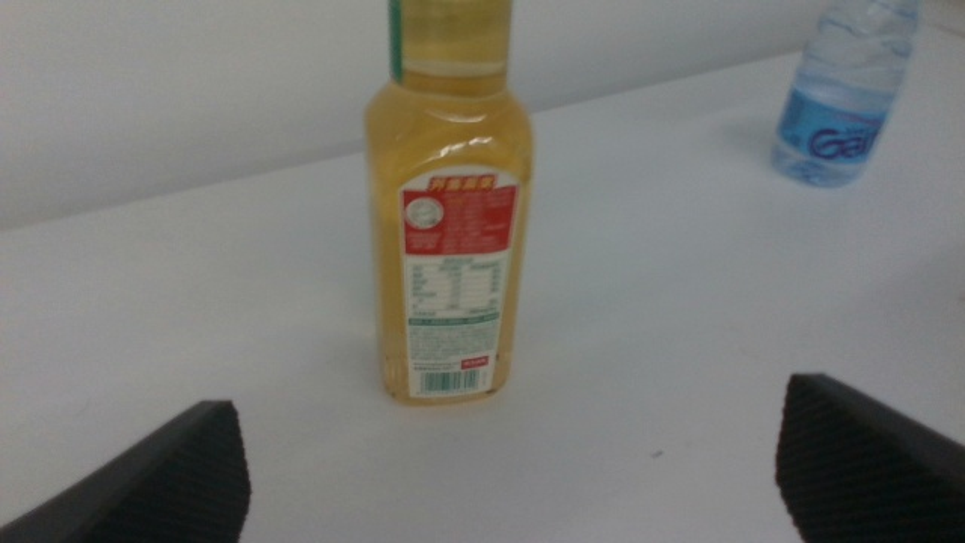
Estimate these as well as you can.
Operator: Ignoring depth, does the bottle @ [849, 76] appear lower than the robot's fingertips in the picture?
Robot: No.
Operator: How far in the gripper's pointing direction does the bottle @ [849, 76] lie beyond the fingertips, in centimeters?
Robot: It's 35.1 centimeters.
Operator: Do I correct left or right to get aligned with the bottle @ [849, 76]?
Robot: Right, no doubt.
